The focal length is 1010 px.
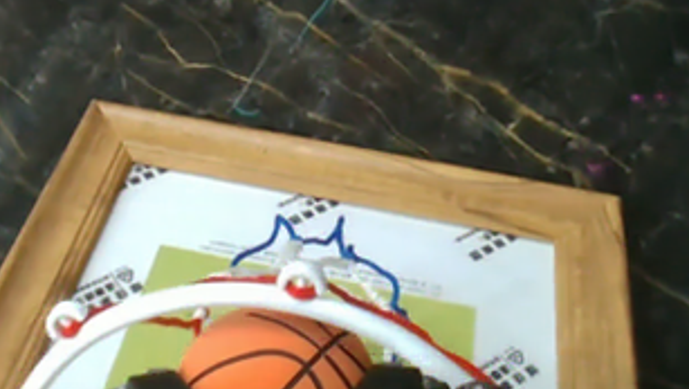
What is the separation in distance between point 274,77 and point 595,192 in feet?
0.534

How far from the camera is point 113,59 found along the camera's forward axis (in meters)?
0.493

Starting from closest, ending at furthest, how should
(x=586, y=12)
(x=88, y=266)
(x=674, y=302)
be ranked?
(x=88, y=266) → (x=586, y=12) → (x=674, y=302)

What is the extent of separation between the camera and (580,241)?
468 millimetres

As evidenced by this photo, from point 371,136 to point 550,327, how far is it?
123 millimetres

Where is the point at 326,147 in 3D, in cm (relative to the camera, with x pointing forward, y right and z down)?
(48.2, -0.9, -2.2)

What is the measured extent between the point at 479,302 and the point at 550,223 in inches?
2.27

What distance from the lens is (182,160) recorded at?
0.477 m

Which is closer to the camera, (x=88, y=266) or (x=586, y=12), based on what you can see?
(x=88, y=266)

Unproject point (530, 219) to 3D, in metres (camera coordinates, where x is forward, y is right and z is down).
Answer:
(0.475, 0.086, 0.011)

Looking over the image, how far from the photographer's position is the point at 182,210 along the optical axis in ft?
1.522

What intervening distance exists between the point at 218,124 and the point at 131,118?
0.043m

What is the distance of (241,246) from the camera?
0.453 m

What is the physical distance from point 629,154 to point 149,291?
0.231m

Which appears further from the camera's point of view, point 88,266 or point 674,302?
point 674,302

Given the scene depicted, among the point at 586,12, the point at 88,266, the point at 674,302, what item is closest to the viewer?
the point at 88,266

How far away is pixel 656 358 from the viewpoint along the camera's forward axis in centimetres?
51.1

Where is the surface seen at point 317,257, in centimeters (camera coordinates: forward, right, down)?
(45.2, -1.2, 2.8)

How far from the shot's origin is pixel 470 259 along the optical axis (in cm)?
45.9

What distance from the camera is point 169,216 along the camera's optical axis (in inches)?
18.13

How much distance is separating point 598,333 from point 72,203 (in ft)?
0.768

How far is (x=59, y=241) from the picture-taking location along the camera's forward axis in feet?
1.434
